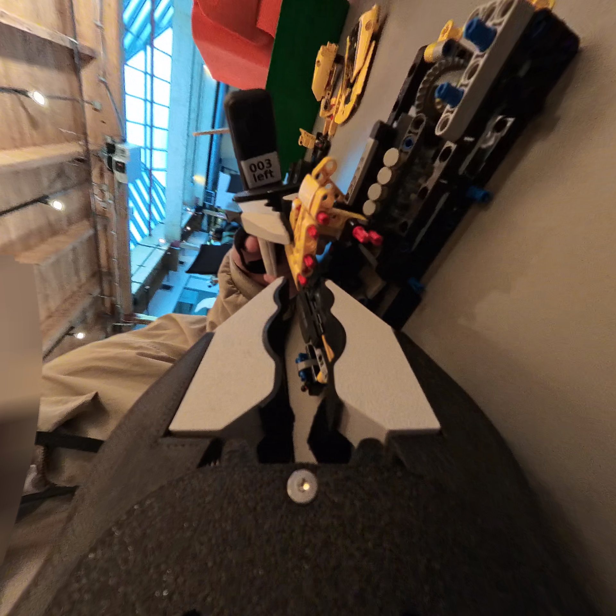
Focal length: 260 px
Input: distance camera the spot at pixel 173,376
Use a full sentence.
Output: From the viewpoint of this photo, the spot at pixel 173,376 is 78 mm away.
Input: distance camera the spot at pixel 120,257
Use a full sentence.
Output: From the viewpoint of this photo, the spot at pixel 120,257 is 4948 mm away.
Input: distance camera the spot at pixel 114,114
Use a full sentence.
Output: From the viewpoint of this photo, the spot at pixel 114,114 is 4031 mm away.
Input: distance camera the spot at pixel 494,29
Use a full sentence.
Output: From the viewpoint of this photo, the spot at pixel 494,29 is 84 mm away.
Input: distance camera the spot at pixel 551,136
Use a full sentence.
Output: From the viewpoint of this photo, the spot at pixel 551,136 is 93 mm away.
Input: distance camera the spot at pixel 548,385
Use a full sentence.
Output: From the viewpoint of this photo, the spot at pixel 548,385 is 79 mm away.
